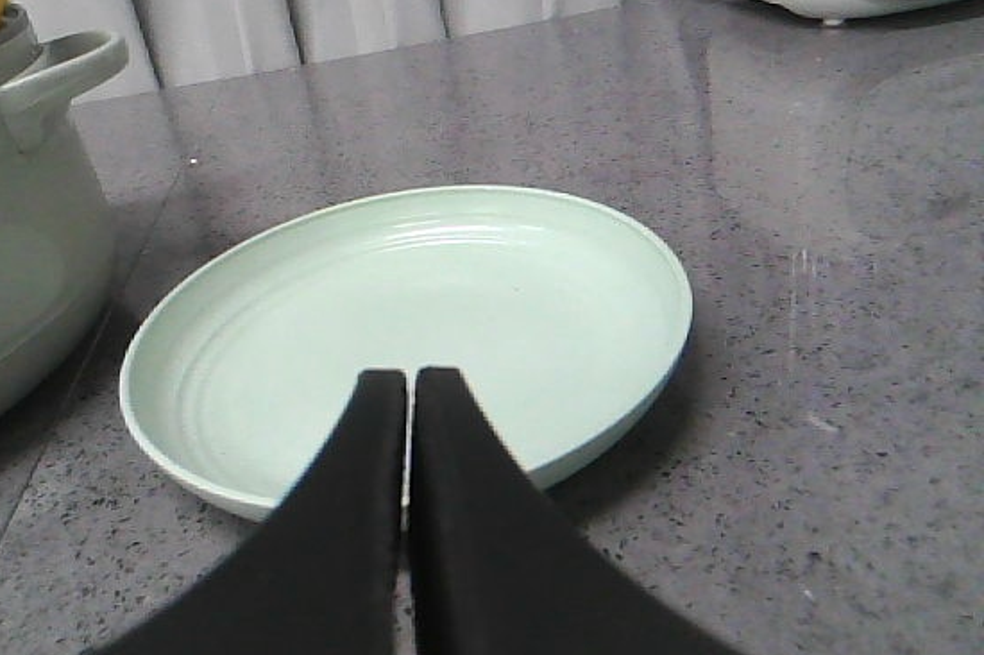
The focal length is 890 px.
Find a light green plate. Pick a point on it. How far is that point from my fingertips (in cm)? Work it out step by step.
Where the fingertips would meet: at (410, 437), depth ≈ 12.0 cm
Light green plate: at (537, 292), depth ≈ 34.9 cm
Forward = object depth - fingertip depth = 34.9 - 12.0 = 22.9 cm
Right of the fingertips ≈ 5.0 cm
Down from the fingertips ≈ 0.0 cm
Total distance = √(forward² + right² + down²) = √(22.9² + 5.0² + 0.0²) = 23.4 cm
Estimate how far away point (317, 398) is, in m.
0.32
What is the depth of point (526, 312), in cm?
34.0
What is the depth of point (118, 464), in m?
0.31
